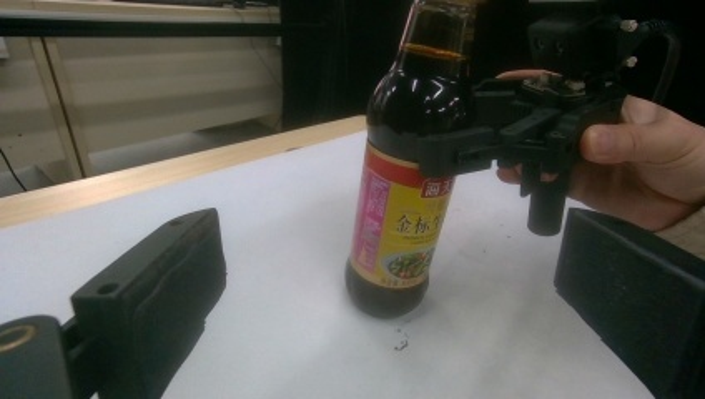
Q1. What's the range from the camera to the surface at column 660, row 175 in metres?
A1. 0.217

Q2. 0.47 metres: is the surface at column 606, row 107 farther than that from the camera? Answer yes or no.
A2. no

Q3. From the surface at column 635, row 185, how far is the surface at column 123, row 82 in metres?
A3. 1.557

